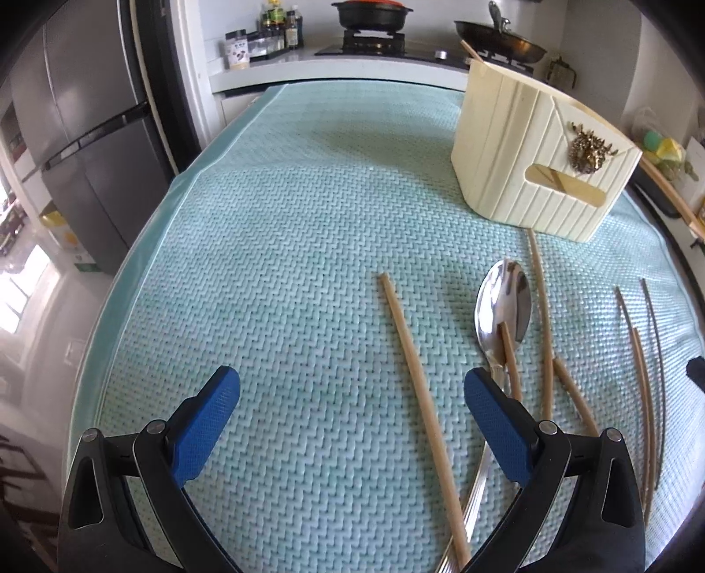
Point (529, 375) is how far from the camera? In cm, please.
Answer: roughly 13.4 centimeters
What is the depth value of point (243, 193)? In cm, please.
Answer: roughly 22.5 centimeters
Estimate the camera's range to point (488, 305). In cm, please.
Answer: roughly 14.7 centimeters
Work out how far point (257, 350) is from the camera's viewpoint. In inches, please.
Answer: roughly 5.7 inches
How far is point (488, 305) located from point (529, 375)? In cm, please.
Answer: roughly 5.2 centimeters
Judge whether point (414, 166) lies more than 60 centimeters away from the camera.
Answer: no
